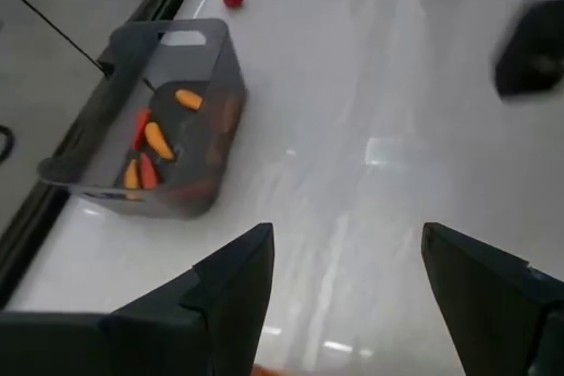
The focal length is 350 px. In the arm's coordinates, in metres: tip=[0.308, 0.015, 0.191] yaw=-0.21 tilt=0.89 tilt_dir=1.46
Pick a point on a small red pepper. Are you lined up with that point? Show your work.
Small red pepper: pixel (143, 118)
Spot straight below the gripper: (360, 334)
Gap right in the picture ≈ -0.231 m
Gap up in the picture ≈ 0.230 m
Picture right, in the arm's axes = (cos(yaw), sin(yaw)) = (cos(-0.21), sin(-0.21)) = (0.978, -0.208)
Picture up, in the arm's axes = (-sin(yaw), cos(yaw)) = (0.208, 0.978)
Move = gap right × picture right + gap up × picture up = -0.231 × (0.978, -0.208) + 0.230 × (0.208, 0.978) = (-0.178, 0.273) m
Goal = tip + move = (0.308, 0.015) + (-0.178, 0.273) = (0.130, 0.288) m
Length of the move = √((-0.178)² + 0.273²) = 0.326 m
Lined up (within 0.02 m)? 0.326 ≥ 0.02, so no
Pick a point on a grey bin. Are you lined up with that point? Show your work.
Grey bin: pixel (157, 67)
Spot straight below the gripper: (360, 334)
Gap right in the picture ≈ -0.220 m
Gap up in the picture ≈ 0.294 m
Picture right, in the arm's axes = (cos(yaw), sin(yaw)) = (cos(-0.21), sin(-0.21)) = (0.978, -0.208)
Picture up, in the arm's axes = (-sin(yaw), cos(yaw)) = (0.208, 0.978)
Move = gap right × picture right + gap up × picture up = -0.220 × (0.978, -0.208) + 0.294 × (0.208, 0.978) = (-0.154, 0.333) m
Goal = tip + move = (0.308, 0.015) + (-0.154, 0.333) = (0.154, 0.348) m
Length of the move = √((-0.154)² + 0.333²) = 0.367 m
Lined up (within 0.02 m)? 0.367 ≥ 0.02, so no
